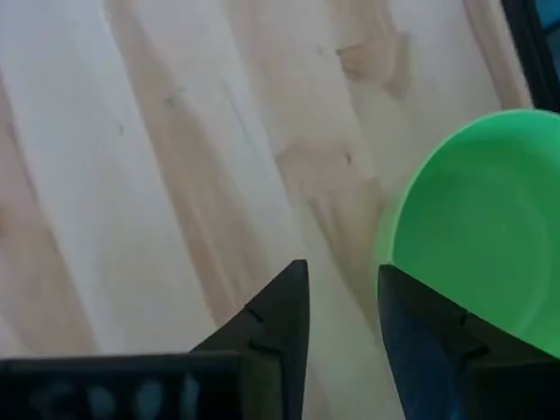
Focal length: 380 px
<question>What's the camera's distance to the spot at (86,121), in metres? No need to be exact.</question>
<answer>It's roughly 0.16 metres from the lens.</answer>
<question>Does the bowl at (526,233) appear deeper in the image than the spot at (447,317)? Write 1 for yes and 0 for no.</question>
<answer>1</answer>
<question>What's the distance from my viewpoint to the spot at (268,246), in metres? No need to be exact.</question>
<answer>The camera is 0.17 metres from the spot at (268,246).</answer>
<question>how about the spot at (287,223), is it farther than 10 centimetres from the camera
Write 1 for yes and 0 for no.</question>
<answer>1</answer>
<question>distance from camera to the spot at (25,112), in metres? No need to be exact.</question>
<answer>It's about 0.15 metres away.</answer>
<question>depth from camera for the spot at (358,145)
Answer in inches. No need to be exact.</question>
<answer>Looks like 7 inches.</answer>
